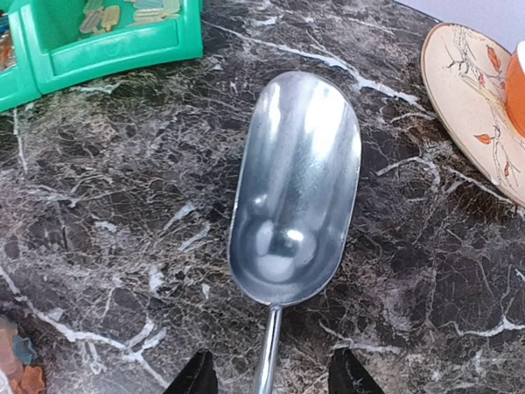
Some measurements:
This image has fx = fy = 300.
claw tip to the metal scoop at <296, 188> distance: 81 millimeters
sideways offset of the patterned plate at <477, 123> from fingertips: 179 millimeters right
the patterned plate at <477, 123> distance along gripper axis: 164 millimeters
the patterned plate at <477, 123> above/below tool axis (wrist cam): 65 millimeters up
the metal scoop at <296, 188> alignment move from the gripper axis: 11 millimeters right, 35 millimeters up
